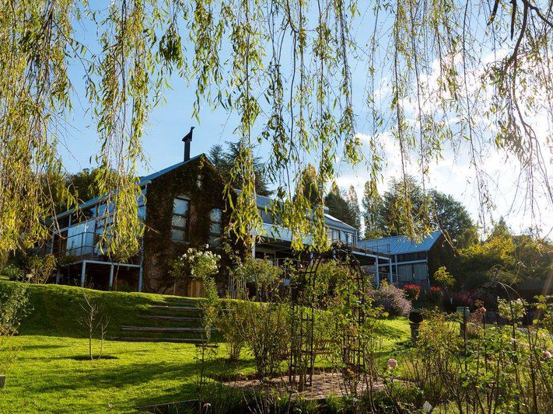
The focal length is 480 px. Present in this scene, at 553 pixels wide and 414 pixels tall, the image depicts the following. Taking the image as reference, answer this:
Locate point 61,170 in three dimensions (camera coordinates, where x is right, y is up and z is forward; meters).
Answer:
(-1.56, 0.27, 3.51)

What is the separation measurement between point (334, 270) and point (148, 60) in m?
4.08

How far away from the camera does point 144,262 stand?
1930 cm

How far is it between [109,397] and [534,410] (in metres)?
4.42

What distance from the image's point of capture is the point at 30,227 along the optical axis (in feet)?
12.9

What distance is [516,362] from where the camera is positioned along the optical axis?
353 cm

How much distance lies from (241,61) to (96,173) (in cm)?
130

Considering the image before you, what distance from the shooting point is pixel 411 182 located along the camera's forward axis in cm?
405

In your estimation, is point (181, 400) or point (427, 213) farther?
point (181, 400)

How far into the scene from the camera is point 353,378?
4.95m

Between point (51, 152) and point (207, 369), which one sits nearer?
point (51, 152)

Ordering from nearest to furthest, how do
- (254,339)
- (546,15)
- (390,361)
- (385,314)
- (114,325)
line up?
(546,15) < (390,361) < (385,314) < (254,339) < (114,325)

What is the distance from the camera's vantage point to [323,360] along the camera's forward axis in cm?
903

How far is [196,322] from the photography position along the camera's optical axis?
1261 cm

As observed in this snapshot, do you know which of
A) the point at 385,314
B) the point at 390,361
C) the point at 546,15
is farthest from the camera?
the point at 385,314

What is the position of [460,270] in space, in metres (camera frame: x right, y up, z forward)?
(11.14, -3.87, 29.40)

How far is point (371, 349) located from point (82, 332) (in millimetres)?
8602

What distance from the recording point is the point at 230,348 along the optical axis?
819 cm

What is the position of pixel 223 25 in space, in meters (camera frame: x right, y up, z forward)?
(-0.38, 1.31, 3.48)

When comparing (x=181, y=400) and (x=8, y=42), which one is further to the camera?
(x=181, y=400)

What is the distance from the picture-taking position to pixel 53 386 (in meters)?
5.83

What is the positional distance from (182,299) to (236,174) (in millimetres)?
11666

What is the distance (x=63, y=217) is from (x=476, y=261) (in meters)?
22.8
